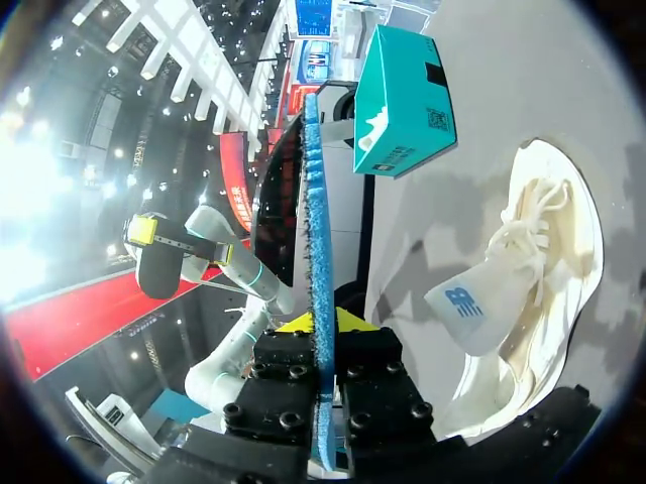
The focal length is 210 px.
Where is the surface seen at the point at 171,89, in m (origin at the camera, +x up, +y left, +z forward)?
(3.632, 3.975, 3.406)

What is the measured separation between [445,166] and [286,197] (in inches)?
96.49

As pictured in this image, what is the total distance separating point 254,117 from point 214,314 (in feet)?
20.54

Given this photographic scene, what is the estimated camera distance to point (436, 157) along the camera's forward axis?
395 millimetres

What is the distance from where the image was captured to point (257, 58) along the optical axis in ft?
17.30

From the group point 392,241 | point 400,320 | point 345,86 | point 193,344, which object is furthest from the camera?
point 193,344

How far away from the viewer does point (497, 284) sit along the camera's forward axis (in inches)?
4.14

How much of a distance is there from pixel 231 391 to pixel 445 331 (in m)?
0.46

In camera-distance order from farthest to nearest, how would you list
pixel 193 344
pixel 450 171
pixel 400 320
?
pixel 193 344 → pixel 400 320 → pixel 450 171

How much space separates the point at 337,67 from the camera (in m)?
5.00

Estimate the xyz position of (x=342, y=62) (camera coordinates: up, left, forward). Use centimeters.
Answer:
(491.9, -44.0, 475.5)

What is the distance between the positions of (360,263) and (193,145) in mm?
5328

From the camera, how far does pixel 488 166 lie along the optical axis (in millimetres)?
239

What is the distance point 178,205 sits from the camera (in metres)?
4.53

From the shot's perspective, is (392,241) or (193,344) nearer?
(392,241)

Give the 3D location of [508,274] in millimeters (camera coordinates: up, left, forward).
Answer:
(-30, -124, 106)

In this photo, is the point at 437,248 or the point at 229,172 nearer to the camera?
the point at 437,248

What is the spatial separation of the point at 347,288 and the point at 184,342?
529.9cm

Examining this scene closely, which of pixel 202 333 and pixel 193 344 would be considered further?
pixel 202 333

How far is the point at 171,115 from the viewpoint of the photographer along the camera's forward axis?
12.192 feet

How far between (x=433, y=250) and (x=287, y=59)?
8.25 metres

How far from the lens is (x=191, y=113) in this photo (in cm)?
432.1

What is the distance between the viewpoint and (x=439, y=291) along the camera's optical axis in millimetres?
121
